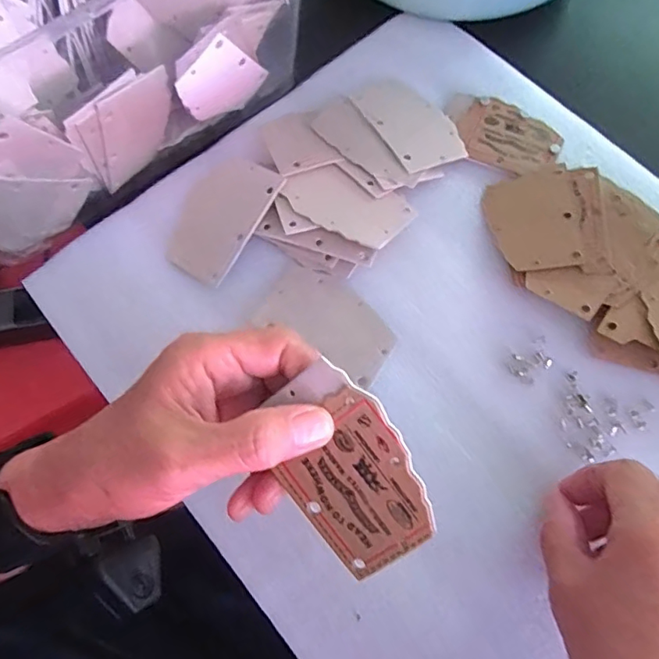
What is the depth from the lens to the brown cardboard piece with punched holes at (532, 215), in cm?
34.1
